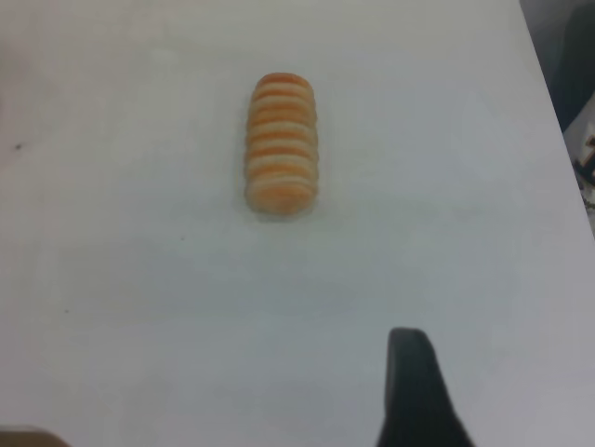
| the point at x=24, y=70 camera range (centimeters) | 55.0 |
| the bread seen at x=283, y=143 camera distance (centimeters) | 47.3 |
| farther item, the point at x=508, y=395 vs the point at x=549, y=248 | point at x=549, y=248 |
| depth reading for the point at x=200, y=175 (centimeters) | 50.1 |
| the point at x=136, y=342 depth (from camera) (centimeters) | 42.1 |
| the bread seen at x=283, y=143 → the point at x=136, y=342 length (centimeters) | 19.6 |
